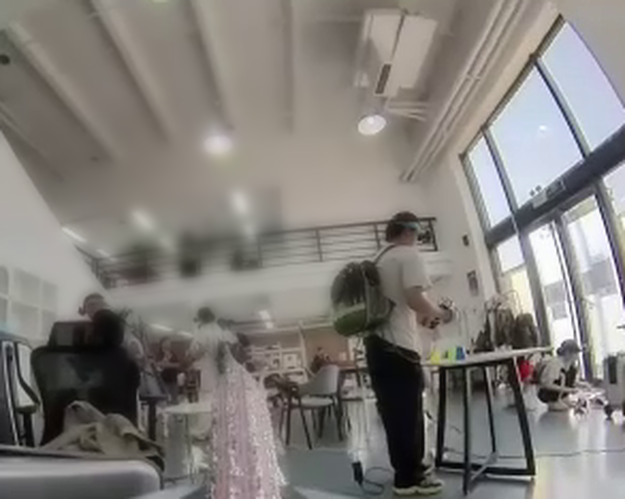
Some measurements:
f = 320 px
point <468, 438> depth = 1.5 meters
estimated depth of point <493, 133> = 5.3 meters
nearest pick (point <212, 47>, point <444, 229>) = Point <212, 47>
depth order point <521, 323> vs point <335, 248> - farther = Point <335, 248>
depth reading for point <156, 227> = 6.5 meters
